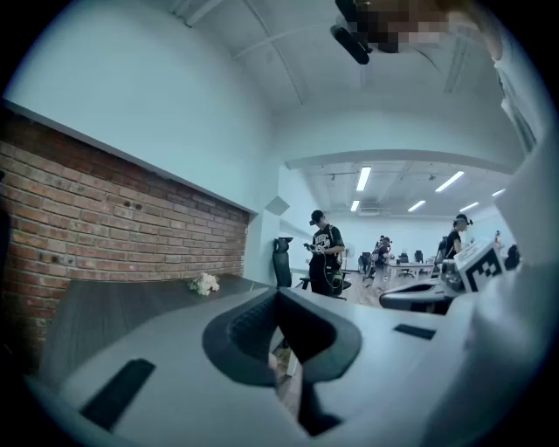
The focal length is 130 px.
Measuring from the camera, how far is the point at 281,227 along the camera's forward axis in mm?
2241

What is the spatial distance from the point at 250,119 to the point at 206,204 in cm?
108.7

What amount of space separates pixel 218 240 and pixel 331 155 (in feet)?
4.790

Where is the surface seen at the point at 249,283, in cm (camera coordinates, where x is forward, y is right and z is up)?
(97.6, -23.0, -47.0)

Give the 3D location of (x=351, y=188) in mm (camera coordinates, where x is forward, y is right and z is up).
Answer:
(3887, 2368, 1162)

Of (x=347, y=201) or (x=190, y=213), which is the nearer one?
(x=190, y=213)

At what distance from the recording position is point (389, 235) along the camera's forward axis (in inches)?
154.24

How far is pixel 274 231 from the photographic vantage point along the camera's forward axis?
64.38 inches

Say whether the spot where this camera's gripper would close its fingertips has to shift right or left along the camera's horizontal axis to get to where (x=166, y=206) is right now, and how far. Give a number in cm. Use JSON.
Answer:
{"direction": "left", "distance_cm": 73.6}

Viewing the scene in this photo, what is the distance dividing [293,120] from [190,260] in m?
2.090

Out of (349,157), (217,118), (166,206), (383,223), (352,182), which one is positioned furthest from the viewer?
(383,223)

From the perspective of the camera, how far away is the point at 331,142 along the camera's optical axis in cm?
129.5

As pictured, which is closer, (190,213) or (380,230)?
(190,213)

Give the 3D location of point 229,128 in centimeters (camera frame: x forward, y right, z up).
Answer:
(99.2, -44.0, 85.3)

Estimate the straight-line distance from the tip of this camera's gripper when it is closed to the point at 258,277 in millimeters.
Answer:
1330

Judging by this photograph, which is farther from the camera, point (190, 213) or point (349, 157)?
point (349, 157)

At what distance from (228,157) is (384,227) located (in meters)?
5.285

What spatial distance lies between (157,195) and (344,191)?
4733 millimetres

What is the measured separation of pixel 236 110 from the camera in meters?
1.039

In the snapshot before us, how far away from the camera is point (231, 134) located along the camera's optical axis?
1029 millimetres

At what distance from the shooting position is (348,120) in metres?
1.223

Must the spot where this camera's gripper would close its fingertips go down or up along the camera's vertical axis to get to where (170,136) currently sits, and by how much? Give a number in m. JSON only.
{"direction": "up", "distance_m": 0.578}

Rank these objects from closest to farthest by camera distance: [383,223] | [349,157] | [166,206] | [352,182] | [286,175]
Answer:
1. [166,206]
2. [349,157]
3. [286,175]
4. [352,182]
5. [383,223]

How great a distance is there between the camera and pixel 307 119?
1485mm

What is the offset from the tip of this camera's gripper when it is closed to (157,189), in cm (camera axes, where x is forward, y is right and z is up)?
(53.4, -76.6, 26.7)

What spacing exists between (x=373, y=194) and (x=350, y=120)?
378.2 centimetres

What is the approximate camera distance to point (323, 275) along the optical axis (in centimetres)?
151.6
